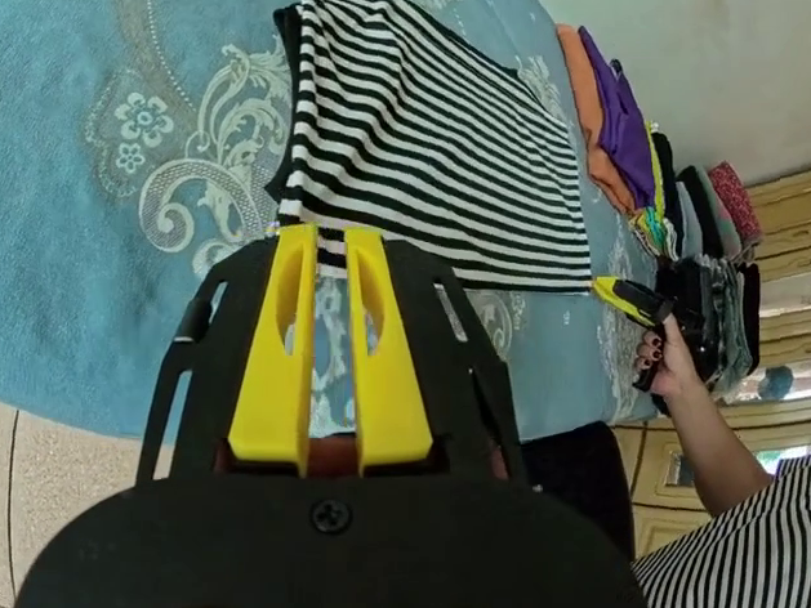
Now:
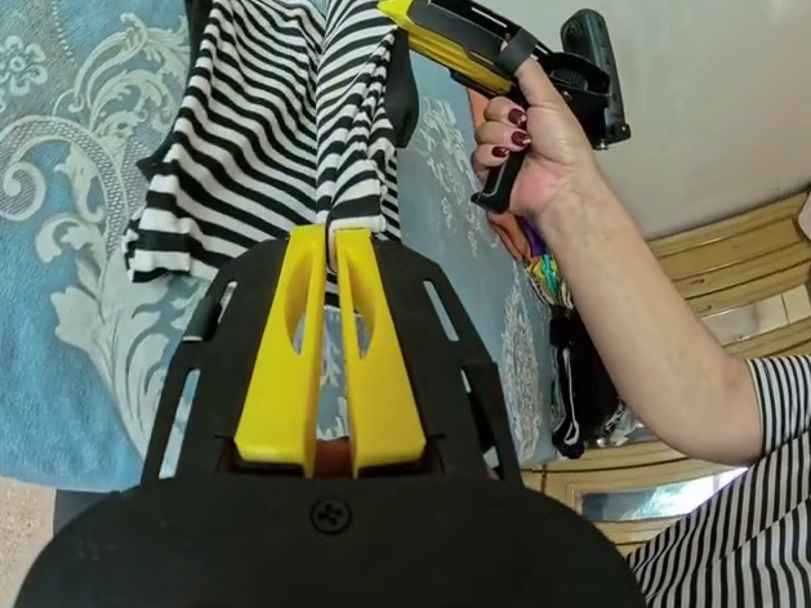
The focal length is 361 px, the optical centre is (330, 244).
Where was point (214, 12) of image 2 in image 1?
[305, 28]
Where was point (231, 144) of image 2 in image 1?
[342, 156]
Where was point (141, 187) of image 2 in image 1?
[270, 207]
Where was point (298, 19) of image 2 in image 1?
[382, 12]
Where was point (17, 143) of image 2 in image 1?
[162, 188]
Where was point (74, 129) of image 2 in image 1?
[206, 166]
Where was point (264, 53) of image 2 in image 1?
[357, 55]
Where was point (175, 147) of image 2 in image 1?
[296, 173]
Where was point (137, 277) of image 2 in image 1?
hidden
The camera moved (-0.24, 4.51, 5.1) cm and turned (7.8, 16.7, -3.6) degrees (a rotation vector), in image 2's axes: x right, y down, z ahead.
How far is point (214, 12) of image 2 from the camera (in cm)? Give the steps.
Same point in image 1: (305, 28)
Lens distortion: too large to triangulate
Depth ~ 31.1 cm
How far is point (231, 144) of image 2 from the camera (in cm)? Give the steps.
Same point in image 1: (342, 156)
Lens distortion: small
With the camera's turn undone = (342, 156) rotated by (-7.8, -16.7, 3.6) degrees = (240, 203)
Shift in y = 203 - 144 = 59 px
Pixels from centre = 203 - 244 = -41 px
Depth = (focal length * move down - pixels from centre * move ahead) / shift = (361 * 4.51 - (-41) * 5.1) / 59 = (1628.11 - (-209.1)) / 59 = 1837.21 / 59 = 31.1 cm
